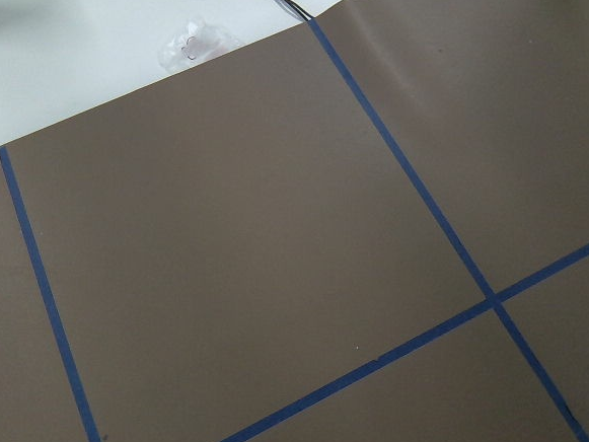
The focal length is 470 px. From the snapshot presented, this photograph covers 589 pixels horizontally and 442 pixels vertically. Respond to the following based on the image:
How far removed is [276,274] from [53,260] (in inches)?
9.30

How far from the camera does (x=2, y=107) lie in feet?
2.17

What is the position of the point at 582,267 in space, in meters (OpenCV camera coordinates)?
(0.298, 0.048, 0.491)

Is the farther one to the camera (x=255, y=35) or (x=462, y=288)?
(x=255, y=35)

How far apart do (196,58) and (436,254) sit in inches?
17.58

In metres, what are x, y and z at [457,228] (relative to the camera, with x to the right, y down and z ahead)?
(0.174, 0.008, 0.505)

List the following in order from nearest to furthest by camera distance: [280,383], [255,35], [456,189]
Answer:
[280,383]
[456,189]
[255,35]

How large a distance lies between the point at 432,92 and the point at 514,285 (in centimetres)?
24.0

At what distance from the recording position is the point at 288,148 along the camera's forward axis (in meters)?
0.54

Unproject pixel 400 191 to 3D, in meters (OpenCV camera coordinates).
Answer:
(0.117, -0.033, 0.520)

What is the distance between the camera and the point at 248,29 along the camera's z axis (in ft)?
2.32

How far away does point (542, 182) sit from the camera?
52.3 centimetres

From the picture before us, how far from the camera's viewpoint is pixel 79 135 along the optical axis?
0.54m

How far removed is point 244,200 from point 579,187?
36.8cm

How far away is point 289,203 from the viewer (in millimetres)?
515

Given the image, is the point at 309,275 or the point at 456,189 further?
the point at 456,189

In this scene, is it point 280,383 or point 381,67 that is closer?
point 280,383

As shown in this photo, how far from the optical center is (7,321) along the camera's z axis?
0.47 meters

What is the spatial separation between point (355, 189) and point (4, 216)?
38.5 centimetres

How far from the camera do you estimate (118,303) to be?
1.564ft

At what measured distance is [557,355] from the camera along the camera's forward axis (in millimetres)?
461

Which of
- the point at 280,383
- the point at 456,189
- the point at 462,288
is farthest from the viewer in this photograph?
the point at 456,189

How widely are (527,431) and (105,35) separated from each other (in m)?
0.74
